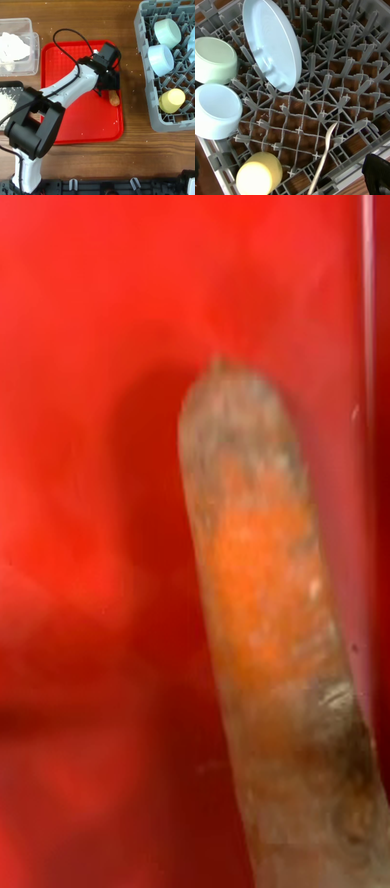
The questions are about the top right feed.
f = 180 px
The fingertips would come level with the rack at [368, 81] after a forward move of 23.2 cm.
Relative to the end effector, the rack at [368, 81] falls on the right.
